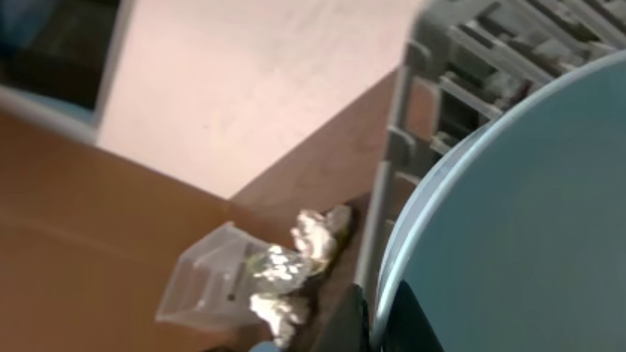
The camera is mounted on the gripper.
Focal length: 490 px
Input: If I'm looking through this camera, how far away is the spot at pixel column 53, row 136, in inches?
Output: 48.4 in
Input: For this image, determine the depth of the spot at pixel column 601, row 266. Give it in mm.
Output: 122 mm
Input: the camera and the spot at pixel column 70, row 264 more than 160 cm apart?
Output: no
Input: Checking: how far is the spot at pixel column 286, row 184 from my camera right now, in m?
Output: 0.921 m
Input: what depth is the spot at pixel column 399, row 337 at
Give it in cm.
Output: 7.0 cm
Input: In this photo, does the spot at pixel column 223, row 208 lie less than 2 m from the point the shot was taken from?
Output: yes
